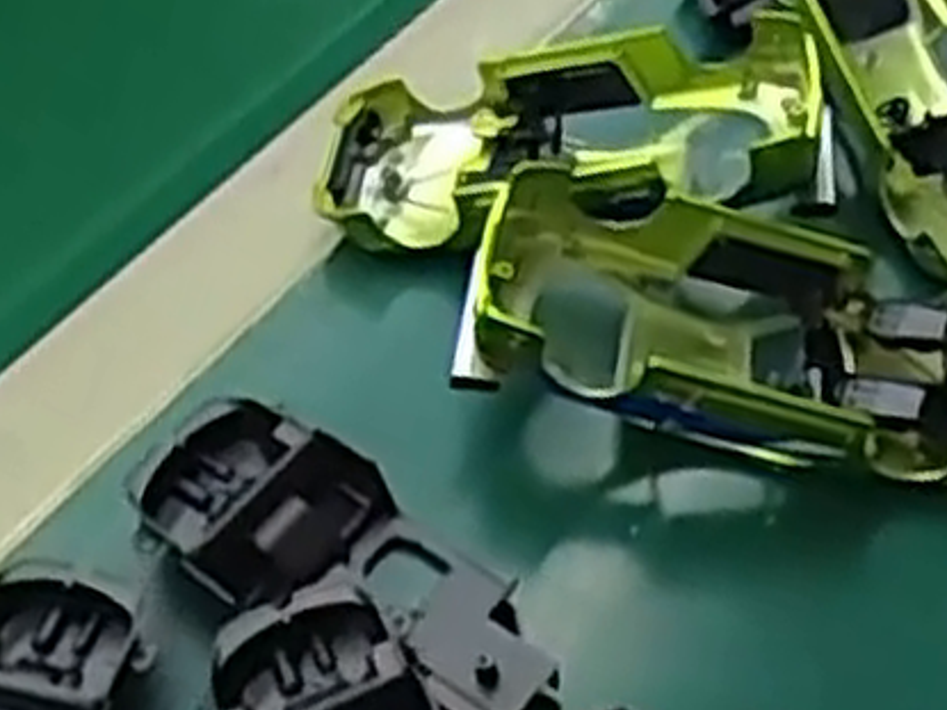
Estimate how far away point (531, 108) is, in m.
0.42
